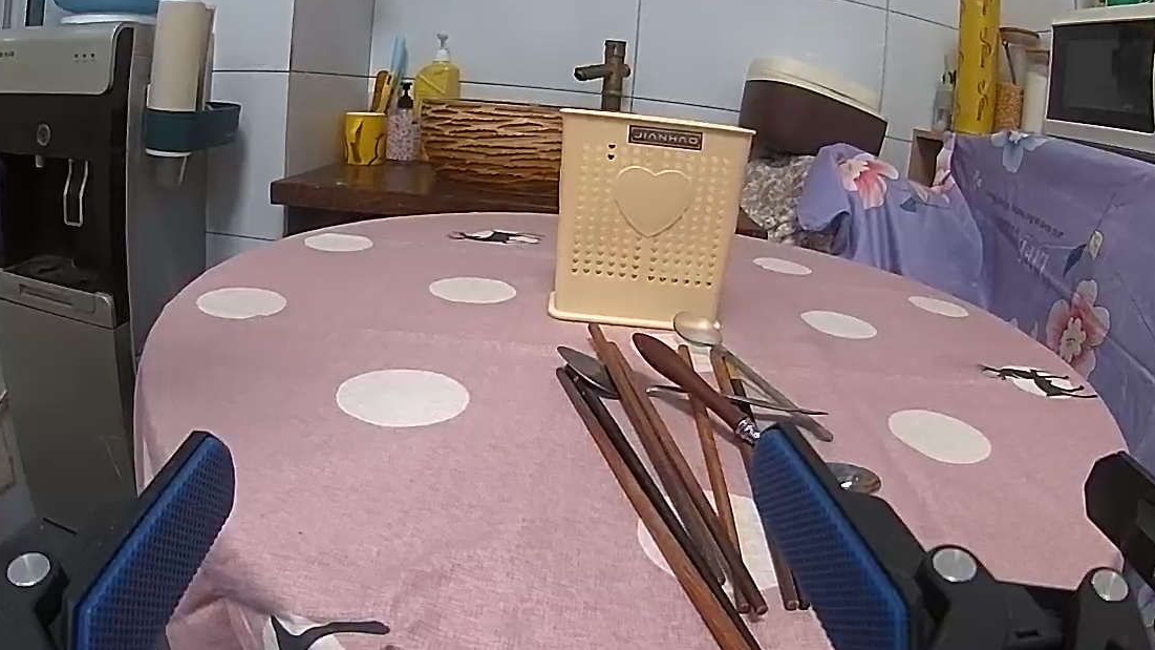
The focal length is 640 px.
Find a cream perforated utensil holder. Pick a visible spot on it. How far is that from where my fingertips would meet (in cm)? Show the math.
Where the fingertips would meet: pixel (491, 416), depth ≈ 13.1 cm
Cream perforated utensil holder: pixel (650, 190), depth ≈ 44.5 cm
Ahead = object depth - fingertip depth = 44.5 - 13.1 = 31.4 cm
Right of the fingertips ≈ 11.2 cm
Down from the fingertips ≈ -7.6 cm
Total distance = sqrt(ahead^2 + right^2 + down^2) = sqrt(31.4^2 + 11.2^2 + (-7.6)^2) = 34.2 cm
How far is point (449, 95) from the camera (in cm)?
133.6
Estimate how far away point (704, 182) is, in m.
0.439
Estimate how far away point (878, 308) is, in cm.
54.3
